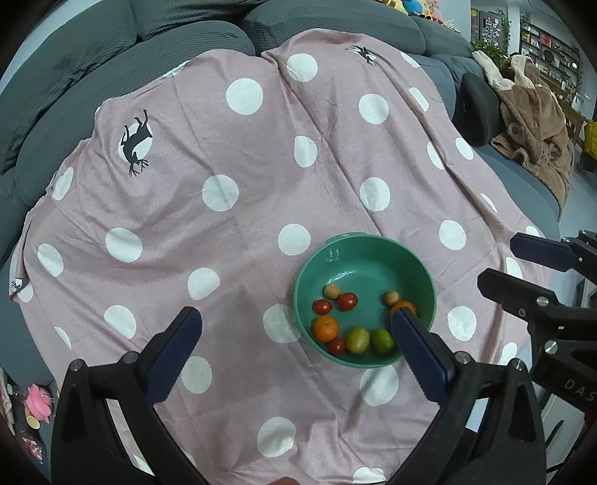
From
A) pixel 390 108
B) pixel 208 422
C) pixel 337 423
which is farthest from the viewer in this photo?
pixel 390 108

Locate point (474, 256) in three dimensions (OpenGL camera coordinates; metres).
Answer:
(0.367, -0.025, -0.374)

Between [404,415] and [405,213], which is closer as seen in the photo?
[404,415]

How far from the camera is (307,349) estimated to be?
12.61 inches

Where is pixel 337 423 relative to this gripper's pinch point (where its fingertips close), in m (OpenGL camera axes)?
(0.053, -0.206, -0.104)

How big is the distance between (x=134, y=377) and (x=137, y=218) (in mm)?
344

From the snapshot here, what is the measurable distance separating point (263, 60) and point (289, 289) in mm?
440

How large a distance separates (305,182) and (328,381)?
15.04 inches

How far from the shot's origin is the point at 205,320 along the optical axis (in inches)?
15.04

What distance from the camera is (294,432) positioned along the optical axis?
0.778ft

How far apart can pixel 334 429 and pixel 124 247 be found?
17.09 inches

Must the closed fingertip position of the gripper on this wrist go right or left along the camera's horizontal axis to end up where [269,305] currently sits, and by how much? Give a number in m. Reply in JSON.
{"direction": "left", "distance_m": 0.048}

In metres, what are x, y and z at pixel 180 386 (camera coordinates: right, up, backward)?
(-0.216, -0.261, -0.320)

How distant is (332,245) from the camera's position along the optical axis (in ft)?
1.18

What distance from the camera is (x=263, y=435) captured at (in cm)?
24.9

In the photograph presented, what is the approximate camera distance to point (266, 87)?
339 millimetres

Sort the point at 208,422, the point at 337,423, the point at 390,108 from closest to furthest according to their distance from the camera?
the point at 337,423, the point at 208,422, the point at 390,108

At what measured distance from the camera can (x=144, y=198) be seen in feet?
1.00

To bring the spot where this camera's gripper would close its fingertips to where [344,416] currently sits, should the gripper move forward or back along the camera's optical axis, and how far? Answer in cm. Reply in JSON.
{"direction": "forward", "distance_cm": 11.9}

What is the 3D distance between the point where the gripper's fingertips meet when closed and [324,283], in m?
0.26

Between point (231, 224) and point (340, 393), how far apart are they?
0.35 meters

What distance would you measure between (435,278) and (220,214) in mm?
424

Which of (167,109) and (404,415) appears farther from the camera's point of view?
(167,109)

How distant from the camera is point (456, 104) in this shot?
65.1 cm

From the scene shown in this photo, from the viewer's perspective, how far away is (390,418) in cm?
24.3

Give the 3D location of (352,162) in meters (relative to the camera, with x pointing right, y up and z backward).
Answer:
(0.112, 0.172, -0.451)

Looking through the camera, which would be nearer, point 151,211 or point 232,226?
point 151,211
